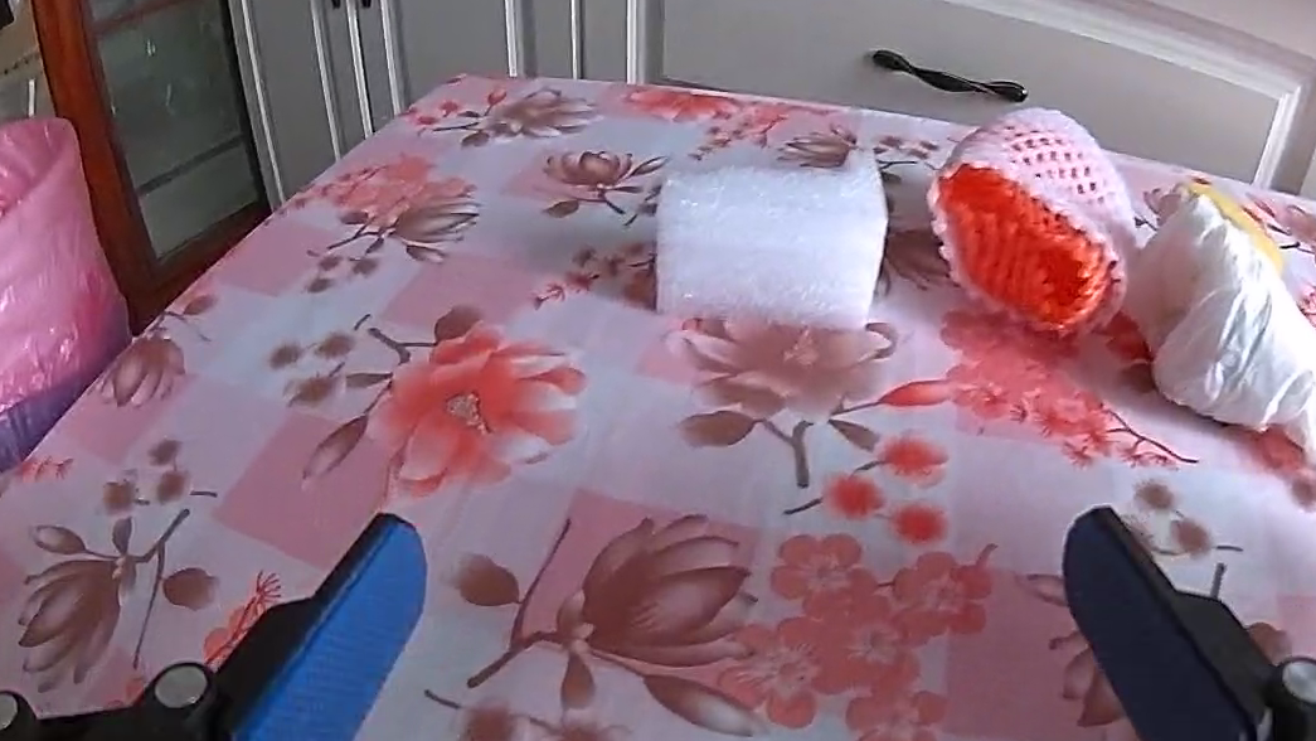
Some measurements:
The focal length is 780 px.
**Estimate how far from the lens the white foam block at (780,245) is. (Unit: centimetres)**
~28.0 cm

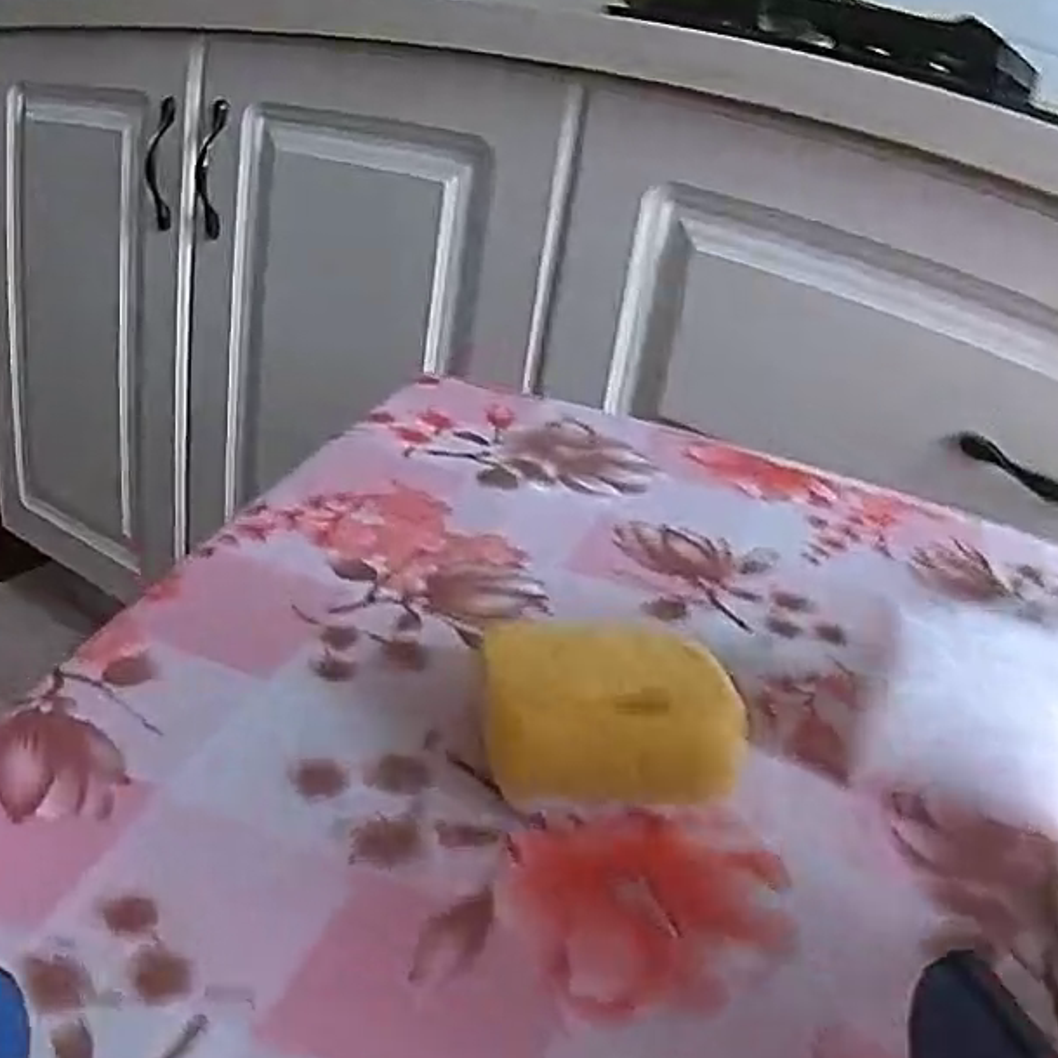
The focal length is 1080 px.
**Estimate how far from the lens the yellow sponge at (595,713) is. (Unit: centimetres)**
~26.3 cm

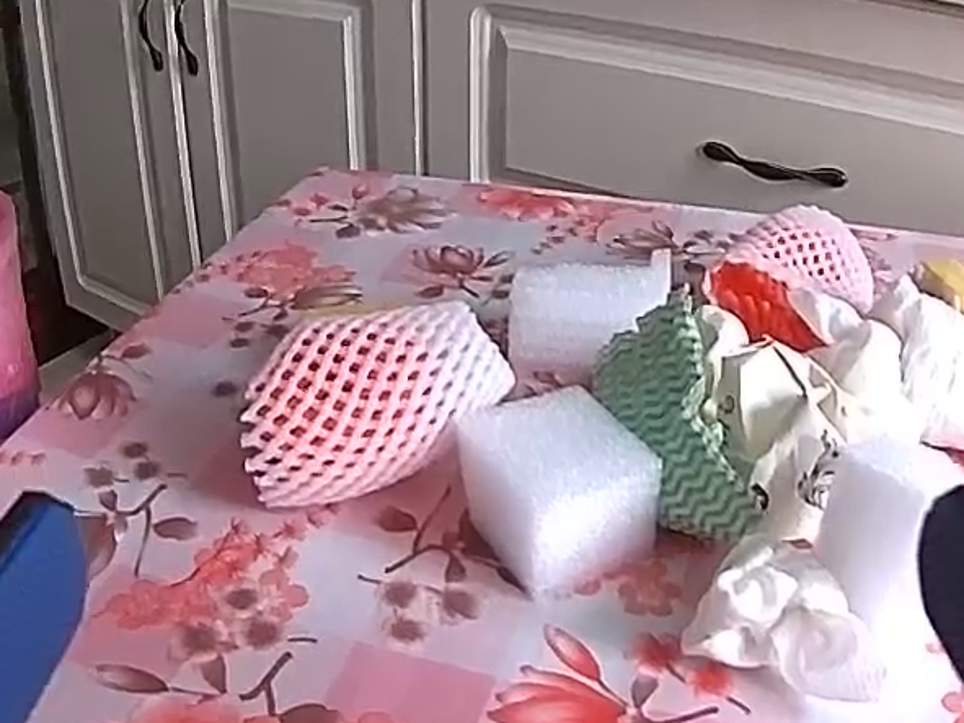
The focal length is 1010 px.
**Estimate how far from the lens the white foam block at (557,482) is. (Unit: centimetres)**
~37.7 cm

